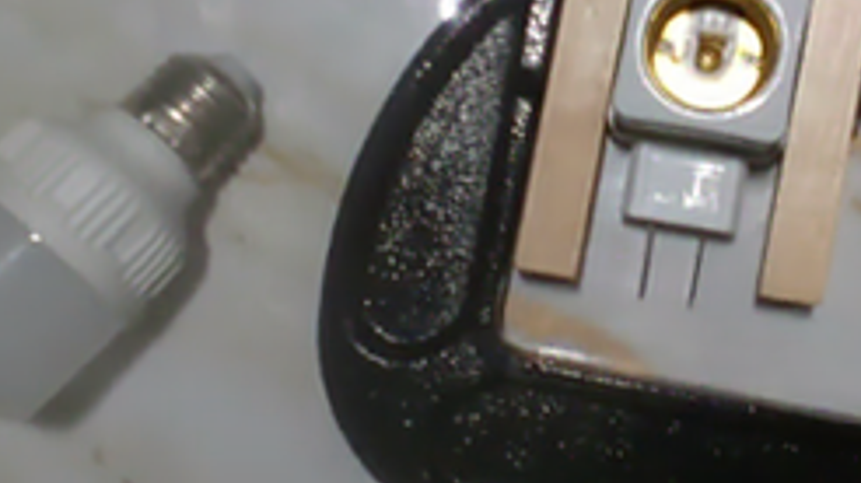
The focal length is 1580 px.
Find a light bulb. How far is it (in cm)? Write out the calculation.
Location: (57, 232)
Endpoints: (3, 142), (153, 299)
Span in the image = sqrt((153 - 3)**2 + (299 - 142)**2) = 217 px
Physical span ~ 4.6 cm
Distance from the camera = focal length * physical span / span in the image = 1580 * 4.6 / 217 = 33.5 cm
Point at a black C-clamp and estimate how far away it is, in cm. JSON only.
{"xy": [512, 404], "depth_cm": 36.7}
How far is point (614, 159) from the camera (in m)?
0.378
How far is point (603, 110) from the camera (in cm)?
35.9
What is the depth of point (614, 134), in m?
0.368
